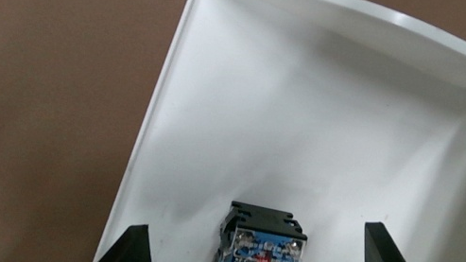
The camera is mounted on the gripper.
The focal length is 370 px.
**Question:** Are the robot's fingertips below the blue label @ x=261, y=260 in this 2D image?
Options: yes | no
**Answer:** no

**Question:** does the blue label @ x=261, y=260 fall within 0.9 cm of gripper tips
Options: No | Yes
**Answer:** No

